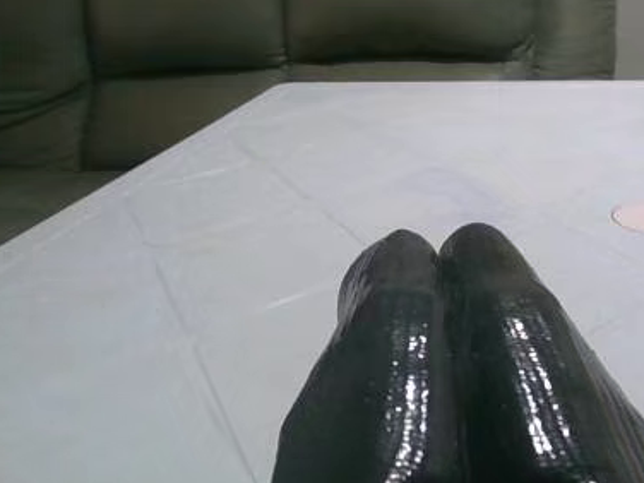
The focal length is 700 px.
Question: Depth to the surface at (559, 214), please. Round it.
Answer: Approx. 41 cm

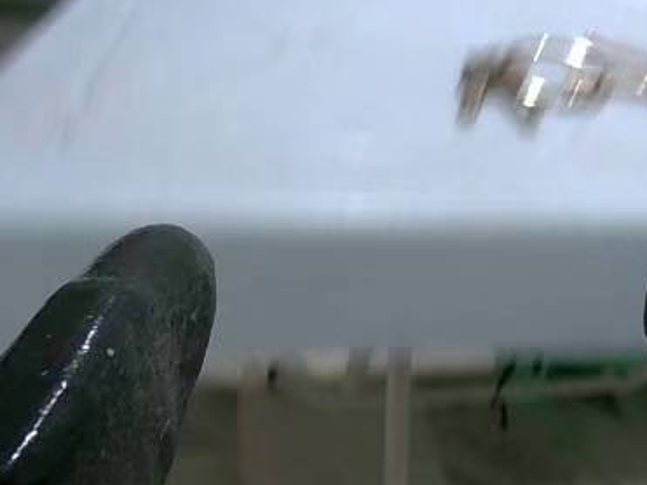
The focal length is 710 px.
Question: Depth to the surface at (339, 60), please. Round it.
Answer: Approx. 27 cm

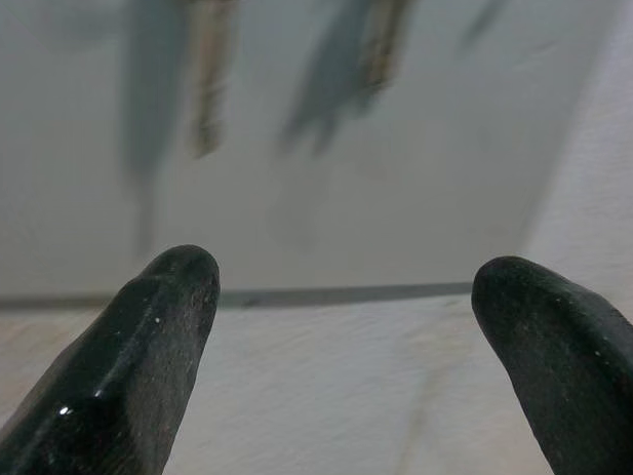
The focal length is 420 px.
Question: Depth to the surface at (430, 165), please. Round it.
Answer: Approx. 18 cm

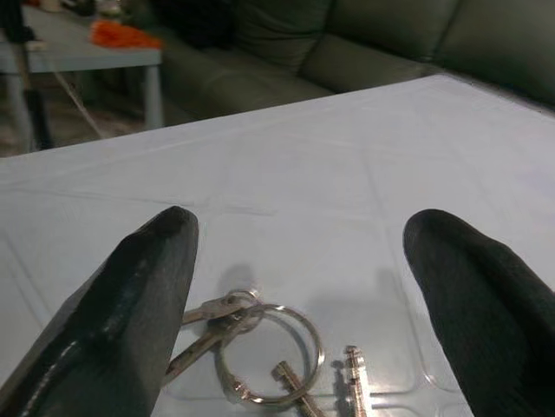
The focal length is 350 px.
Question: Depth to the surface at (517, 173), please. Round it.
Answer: Approx. 36 cm

